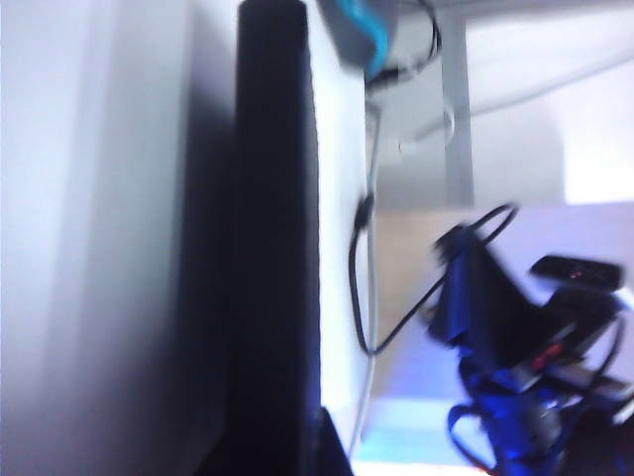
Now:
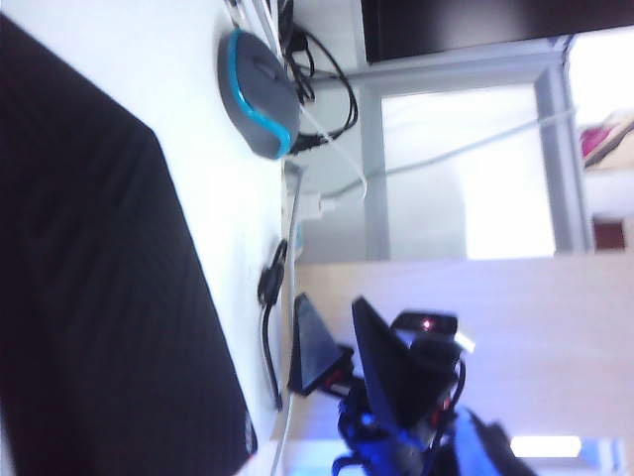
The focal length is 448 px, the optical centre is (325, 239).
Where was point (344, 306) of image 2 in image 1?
[427, 256]
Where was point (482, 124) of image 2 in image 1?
[585, 52]
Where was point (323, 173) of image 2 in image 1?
[399, 116]
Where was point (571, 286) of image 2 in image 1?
out of view
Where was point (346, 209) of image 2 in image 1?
[424, 155]
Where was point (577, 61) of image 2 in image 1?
out of view
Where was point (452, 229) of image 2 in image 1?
[547, 174]
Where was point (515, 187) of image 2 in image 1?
[624, 124]
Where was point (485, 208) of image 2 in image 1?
[588, 149]
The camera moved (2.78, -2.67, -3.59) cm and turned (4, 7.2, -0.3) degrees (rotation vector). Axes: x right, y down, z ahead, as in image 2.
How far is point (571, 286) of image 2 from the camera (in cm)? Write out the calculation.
Match in image 1: out of view, so can't triangulate
Estimated depth ≈ 51.9 cm
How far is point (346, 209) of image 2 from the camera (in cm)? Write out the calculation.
Match in image 1: (424, 155)
Lens distortion: small
With the camera's turn undone = (424, 155) rotated by (-4, -7.2, 0.3) degrees = (366, 189)
Disparity in x = 366 - 346 = 20 px
Pixels from centre = 366 - 325 = 41 px
Depth = (focal length × move right - pixels from centre × move ahead) / disparity = (448 × 2.78 - 41 × (-3.59)) / 20 = (1245.44 - (-147.19)) / 20 = 1392.63 / 20 = 69.6 cm
